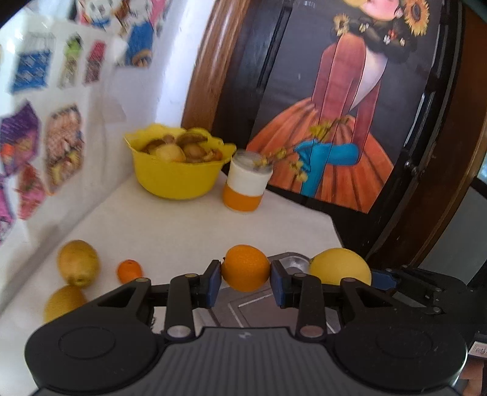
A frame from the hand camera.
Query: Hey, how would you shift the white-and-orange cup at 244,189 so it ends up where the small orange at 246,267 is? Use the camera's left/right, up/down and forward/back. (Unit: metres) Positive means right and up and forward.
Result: [0.002, -0.077, -0.275]
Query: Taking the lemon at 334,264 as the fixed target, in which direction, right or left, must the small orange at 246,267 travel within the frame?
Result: right
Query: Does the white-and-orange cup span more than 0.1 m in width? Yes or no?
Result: No
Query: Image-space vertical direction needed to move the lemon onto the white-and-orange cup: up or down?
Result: up
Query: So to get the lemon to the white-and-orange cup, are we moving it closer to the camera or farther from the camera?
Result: farther
